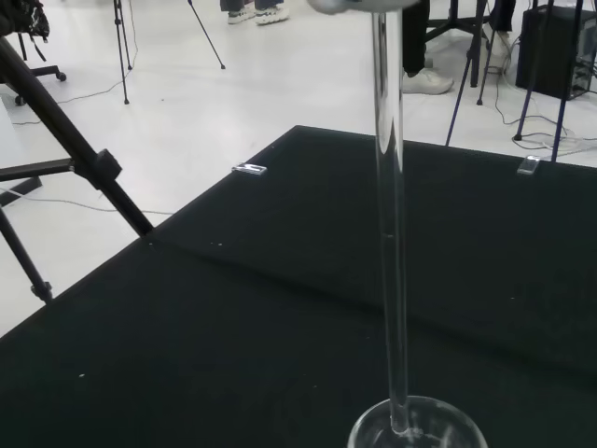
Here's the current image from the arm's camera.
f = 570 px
Tell me the distance from the viewpoint to point column 159, row 211. Approx. 218.2cm
Tell me the distance from the viewpoint to point column 427, row 110. Approx. 272.6cm
Tell me the distance from the viewpoint to point column 424, row 358. Approx. 45.5cm
Tell me the distance from the viewpoint to point column 522, row 347. Approx. 45.6cm
Tell me the distance from the viewpoint to point column 256, row 127. Approx. 276.0cm
Tell me the distance from the viewpoint to point column 464, row 277. Approx. 53.5cm
